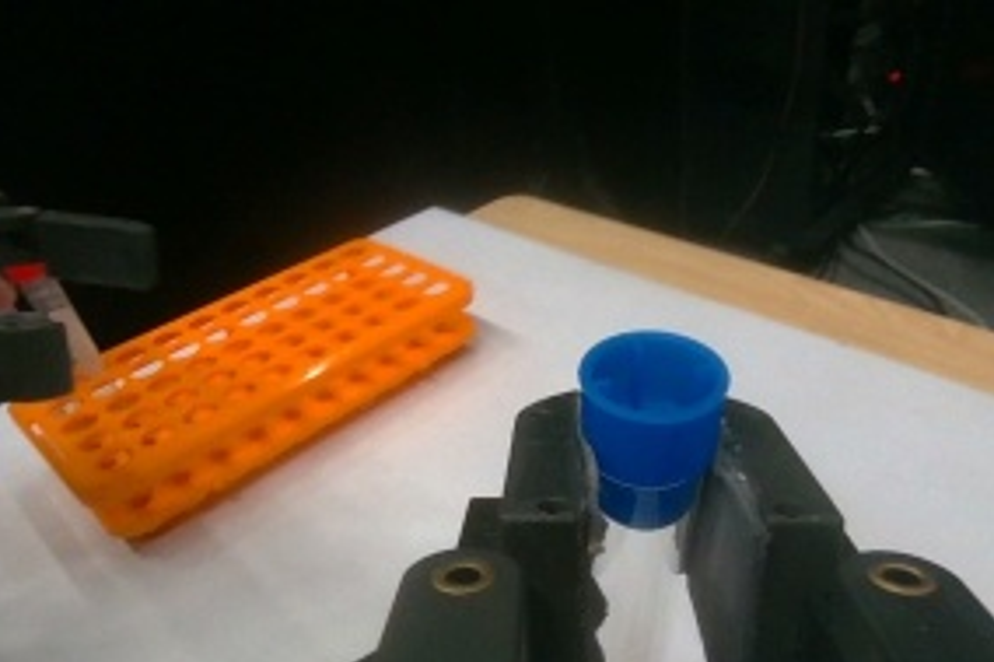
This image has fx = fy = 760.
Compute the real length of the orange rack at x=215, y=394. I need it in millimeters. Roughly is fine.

236

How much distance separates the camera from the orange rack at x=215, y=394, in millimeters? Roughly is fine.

398

